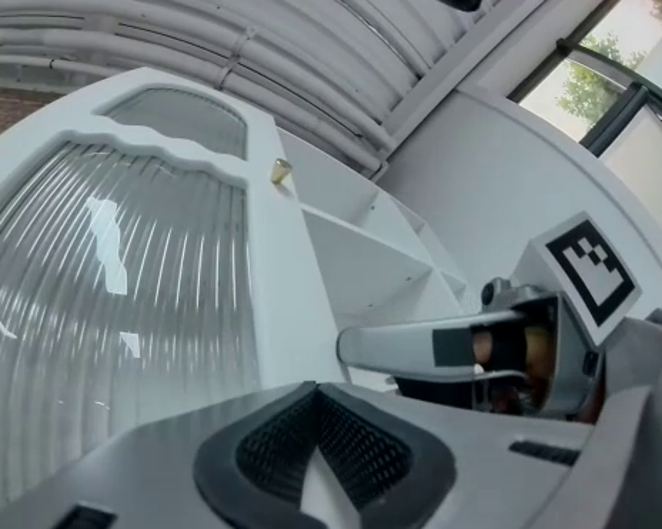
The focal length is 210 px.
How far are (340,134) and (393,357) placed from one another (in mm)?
1284

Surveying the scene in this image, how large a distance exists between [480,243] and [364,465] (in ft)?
4.010

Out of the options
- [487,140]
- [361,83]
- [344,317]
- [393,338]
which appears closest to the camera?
[393,338]

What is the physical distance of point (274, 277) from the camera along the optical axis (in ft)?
0.478

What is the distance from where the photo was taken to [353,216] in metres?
0.738

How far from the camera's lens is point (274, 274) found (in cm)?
14.7

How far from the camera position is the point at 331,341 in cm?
14.0

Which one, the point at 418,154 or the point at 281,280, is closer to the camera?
the point at 281,280

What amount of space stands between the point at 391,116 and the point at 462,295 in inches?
57.22

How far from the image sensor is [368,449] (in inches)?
2.48

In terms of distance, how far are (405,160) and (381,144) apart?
33.2cm

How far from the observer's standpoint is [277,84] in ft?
3.675

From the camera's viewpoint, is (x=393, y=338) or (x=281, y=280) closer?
(x=393, y=338)

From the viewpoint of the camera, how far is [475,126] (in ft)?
3.567

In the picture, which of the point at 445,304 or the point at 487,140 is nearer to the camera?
the point at 445,304

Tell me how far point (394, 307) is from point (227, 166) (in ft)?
1.643

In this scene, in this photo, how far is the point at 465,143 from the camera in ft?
3.718

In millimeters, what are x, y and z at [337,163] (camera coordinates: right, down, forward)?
(20, -285, 579)

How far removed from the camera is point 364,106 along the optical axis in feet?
4.574

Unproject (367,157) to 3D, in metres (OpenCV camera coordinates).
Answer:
(0.230, -0.671, 1.280)

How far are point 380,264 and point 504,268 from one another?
2.829 feet

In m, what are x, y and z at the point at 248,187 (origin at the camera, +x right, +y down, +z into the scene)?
(-0.076, -0.073, 0.189)

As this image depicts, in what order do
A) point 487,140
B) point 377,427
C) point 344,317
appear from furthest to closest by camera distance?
point 487,140
point 344,317
point 377,427
